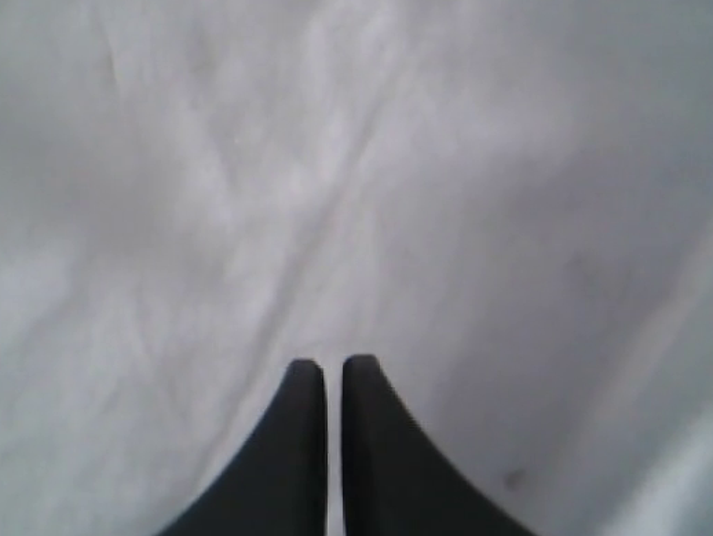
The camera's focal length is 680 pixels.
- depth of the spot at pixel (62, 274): 15.9 centimetres
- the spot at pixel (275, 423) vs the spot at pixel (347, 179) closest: The spot at pixel (275, 423)
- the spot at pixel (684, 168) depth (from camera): 12.5 centimetres
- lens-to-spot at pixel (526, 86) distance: 12.8 centimetres
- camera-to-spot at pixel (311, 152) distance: 14.0 centimetres
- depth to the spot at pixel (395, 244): 14.0 centimetres
